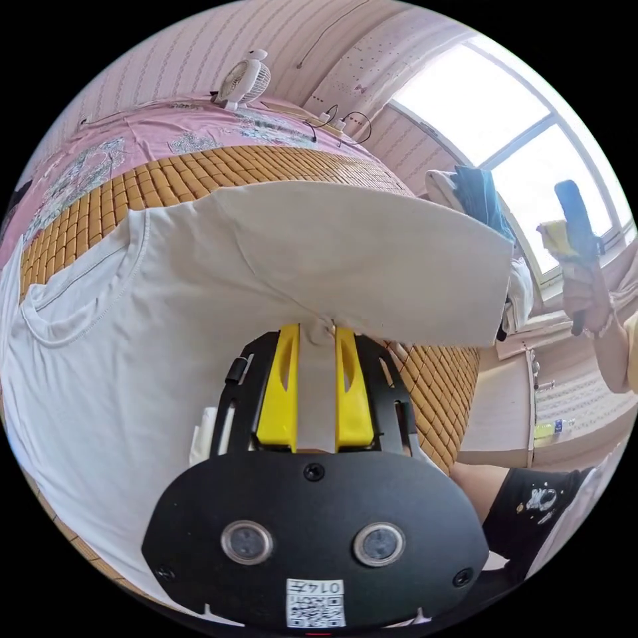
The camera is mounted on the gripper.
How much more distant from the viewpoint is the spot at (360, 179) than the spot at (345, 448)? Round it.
~23 inches
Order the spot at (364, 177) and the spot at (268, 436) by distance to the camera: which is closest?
The spot at (268, 436)
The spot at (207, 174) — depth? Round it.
~12 inches
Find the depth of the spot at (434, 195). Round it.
~19 inches
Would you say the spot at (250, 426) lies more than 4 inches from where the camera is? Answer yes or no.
No
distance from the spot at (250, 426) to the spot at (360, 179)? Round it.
~36 inches
